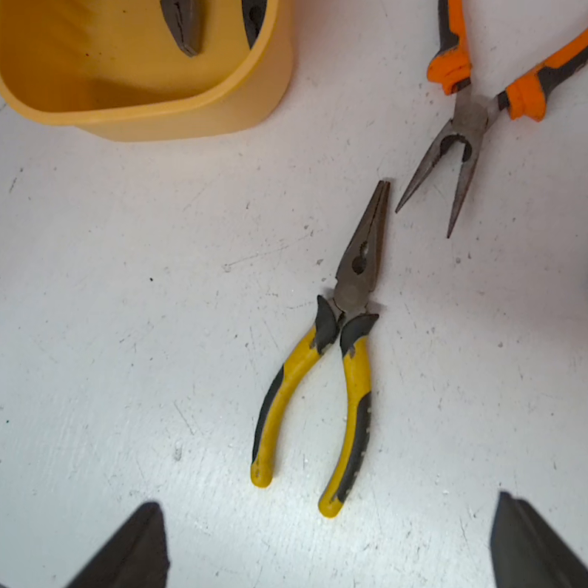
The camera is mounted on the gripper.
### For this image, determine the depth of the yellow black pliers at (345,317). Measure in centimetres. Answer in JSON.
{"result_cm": 26.8}

